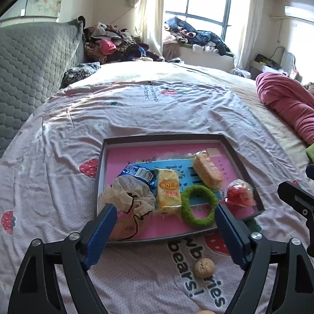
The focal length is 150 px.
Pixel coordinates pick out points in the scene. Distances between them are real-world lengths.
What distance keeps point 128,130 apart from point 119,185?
212 millimetres

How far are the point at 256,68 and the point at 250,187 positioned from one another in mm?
3053

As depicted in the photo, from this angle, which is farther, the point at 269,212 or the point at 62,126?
the point at 62,126

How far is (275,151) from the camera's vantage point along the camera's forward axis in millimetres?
385

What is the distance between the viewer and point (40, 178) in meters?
0.27

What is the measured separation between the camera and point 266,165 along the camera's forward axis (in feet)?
1.10

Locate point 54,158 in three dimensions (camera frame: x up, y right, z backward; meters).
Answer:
(0.000, -0.263, -0.317)

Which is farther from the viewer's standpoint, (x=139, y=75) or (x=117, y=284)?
(x=139, y=75)

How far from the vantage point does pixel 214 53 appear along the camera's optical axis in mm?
2061

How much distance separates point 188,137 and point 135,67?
989 millimetres

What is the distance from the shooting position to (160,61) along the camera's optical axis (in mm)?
1749

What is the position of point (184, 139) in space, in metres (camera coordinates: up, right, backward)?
(0.044, 0.068, -0.365)

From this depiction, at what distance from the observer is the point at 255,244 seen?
58 mm

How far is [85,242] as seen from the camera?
0.221 ft

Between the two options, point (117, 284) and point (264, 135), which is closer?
point (117, 284)

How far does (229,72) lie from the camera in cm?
227.7

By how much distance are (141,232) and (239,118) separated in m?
0.52
